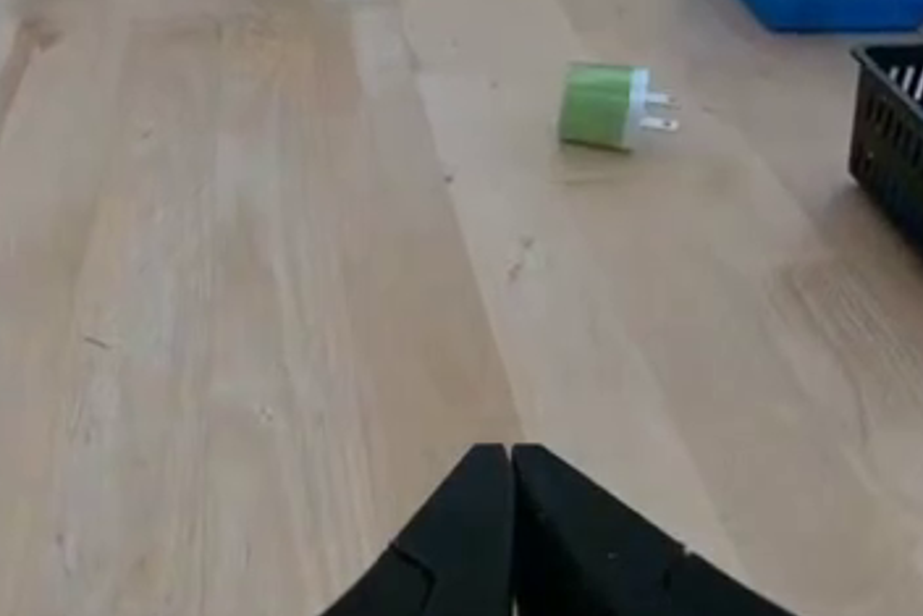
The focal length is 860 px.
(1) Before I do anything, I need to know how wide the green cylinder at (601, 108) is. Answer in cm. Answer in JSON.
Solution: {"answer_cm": 3.6}
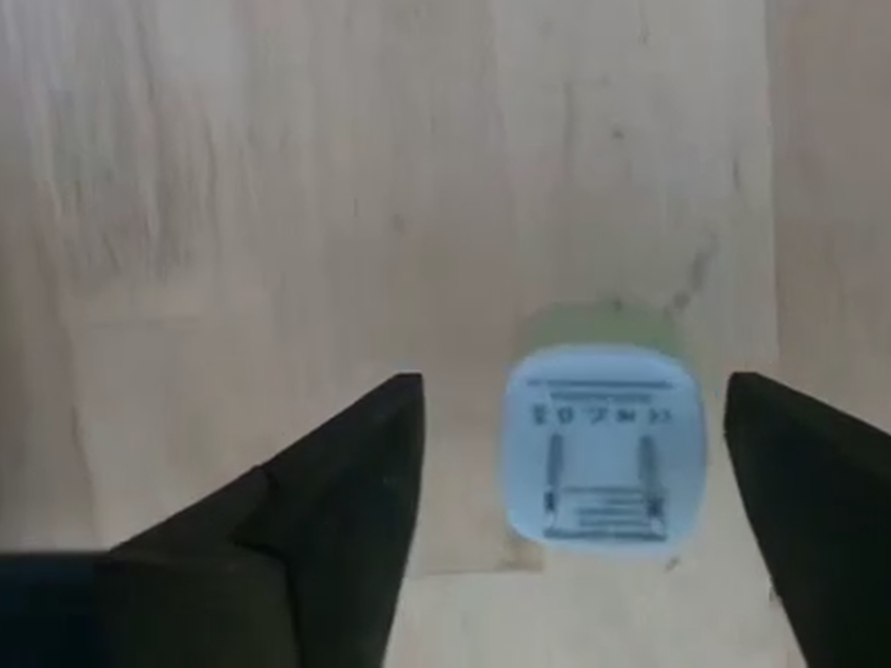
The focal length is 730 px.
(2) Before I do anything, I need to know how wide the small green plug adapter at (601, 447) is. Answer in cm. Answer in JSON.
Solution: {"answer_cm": 2.7}
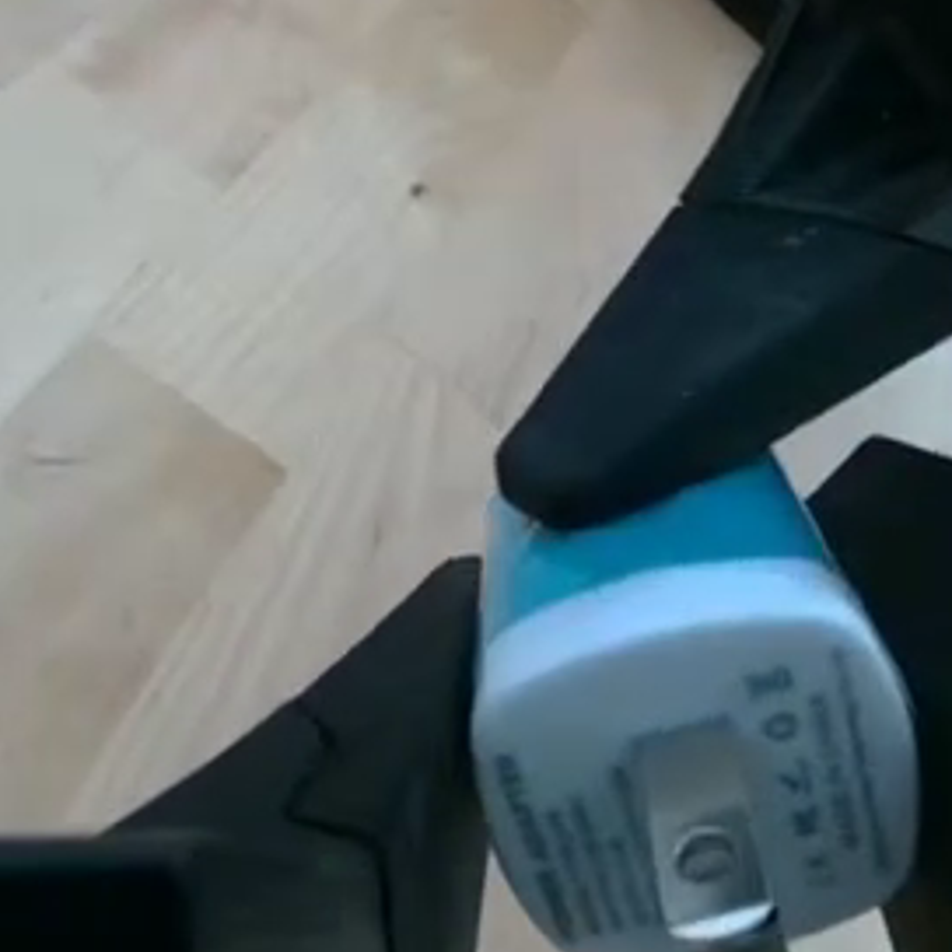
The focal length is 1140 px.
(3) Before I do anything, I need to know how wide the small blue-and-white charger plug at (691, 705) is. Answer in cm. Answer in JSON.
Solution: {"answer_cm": 2.9}
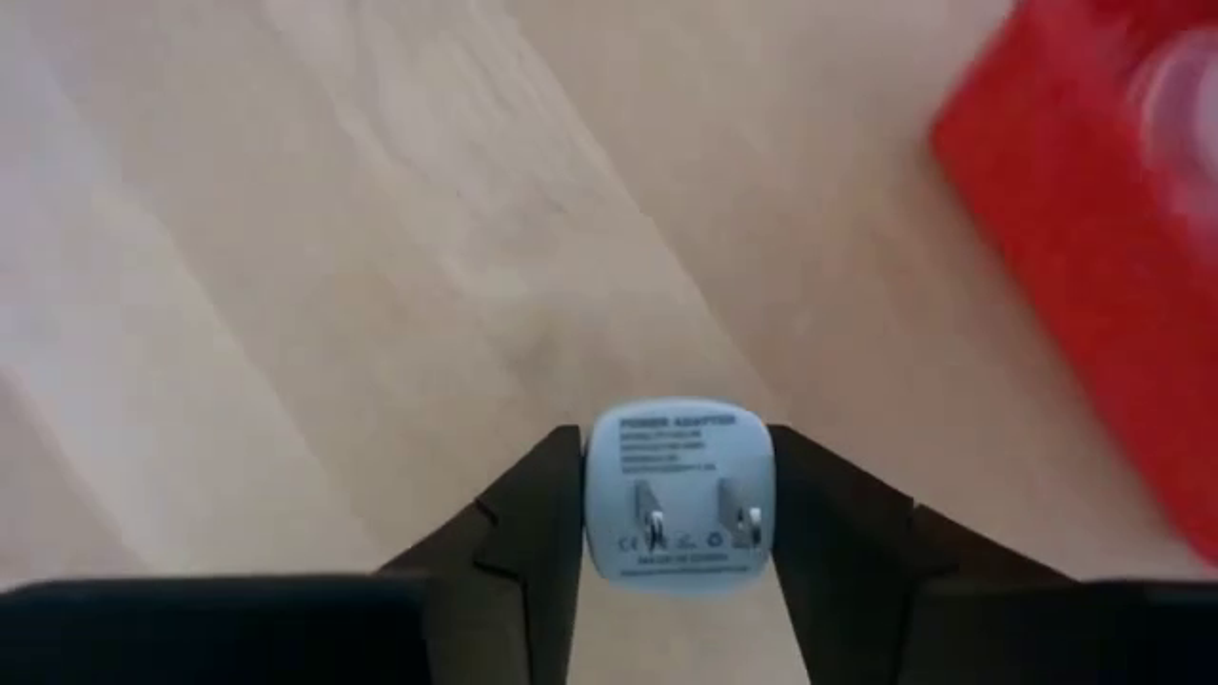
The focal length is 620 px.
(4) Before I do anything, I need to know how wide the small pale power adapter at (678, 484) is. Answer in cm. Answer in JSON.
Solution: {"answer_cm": 2.8}
